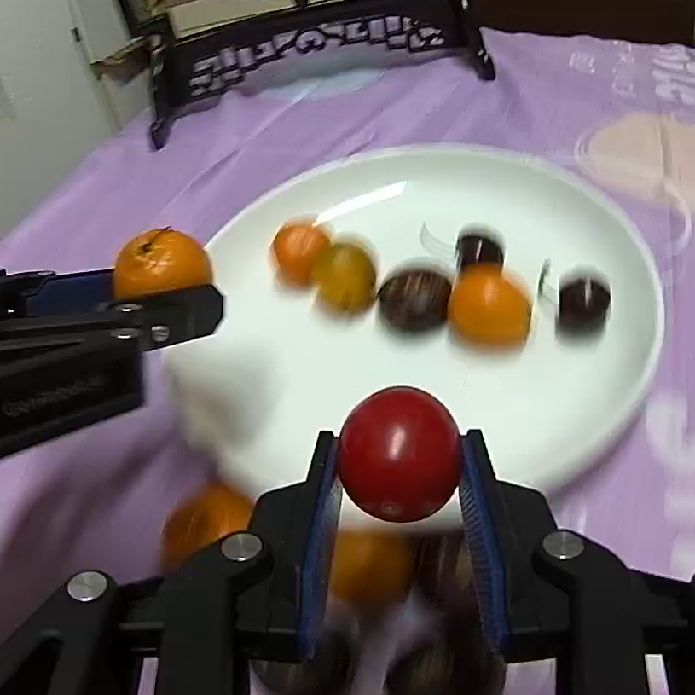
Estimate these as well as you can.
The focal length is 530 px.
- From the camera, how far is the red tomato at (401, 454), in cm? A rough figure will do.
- 10 cm.
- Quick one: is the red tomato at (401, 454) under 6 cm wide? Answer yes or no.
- Yes.
